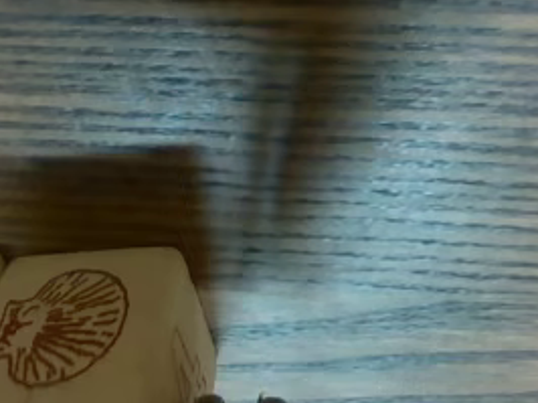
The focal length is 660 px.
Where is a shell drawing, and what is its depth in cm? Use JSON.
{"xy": [61, 327], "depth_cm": 9.2}
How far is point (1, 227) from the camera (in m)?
0.10
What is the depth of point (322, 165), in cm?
9.0
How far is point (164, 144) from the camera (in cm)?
9.0
